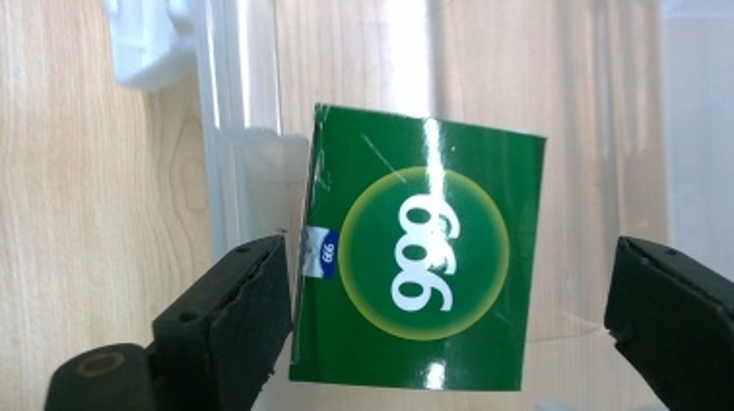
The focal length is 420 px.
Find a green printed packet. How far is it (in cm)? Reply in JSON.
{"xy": [422, 225], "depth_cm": 13.2}
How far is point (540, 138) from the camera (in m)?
0.14
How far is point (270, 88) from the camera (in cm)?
19.9
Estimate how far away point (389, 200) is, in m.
0.13
